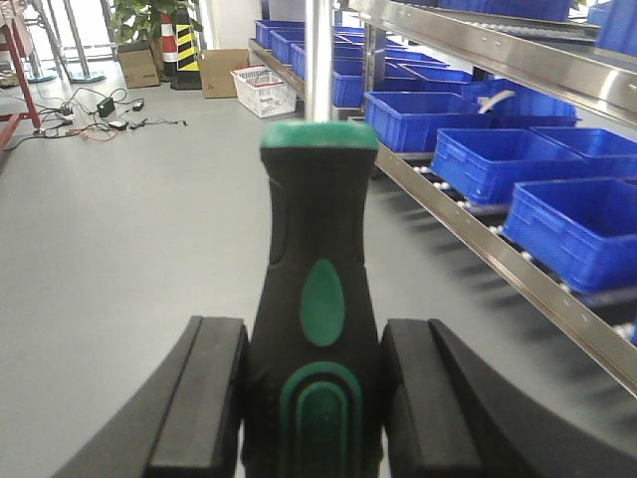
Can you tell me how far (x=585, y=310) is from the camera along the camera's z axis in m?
1.18

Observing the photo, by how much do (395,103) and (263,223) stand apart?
31.93 inches

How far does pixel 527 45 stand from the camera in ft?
3.77

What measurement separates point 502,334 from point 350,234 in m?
1.67

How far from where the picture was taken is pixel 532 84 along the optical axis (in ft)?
3.75

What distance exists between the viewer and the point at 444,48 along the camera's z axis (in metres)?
1.45

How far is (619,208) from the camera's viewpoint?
155.2 cm

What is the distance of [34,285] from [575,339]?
5.966 ft

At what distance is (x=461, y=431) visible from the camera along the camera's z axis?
0.265ft

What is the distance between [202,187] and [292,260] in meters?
2.51

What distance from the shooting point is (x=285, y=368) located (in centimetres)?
10.0

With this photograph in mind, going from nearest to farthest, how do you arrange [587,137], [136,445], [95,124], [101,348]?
[136,445] < [101,348] < [587,137] < [95,124]

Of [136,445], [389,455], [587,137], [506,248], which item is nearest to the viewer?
[136,445]

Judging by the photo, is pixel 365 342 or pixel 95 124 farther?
pixel 95 124

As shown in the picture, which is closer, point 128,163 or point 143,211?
point 143,211

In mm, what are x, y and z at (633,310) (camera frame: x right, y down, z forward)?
(783, 215, 1232)

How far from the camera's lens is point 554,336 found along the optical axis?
1.61 metres

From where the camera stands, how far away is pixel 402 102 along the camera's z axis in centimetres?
224.0

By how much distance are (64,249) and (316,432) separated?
2244 millimetres

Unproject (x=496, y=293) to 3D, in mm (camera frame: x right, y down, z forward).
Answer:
(649, 254, 1801)

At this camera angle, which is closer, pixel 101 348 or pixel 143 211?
pixel 101 348

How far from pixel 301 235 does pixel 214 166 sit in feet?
8.98

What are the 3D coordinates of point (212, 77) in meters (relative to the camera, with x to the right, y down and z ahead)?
(-0.808, -1.125, 3.784)
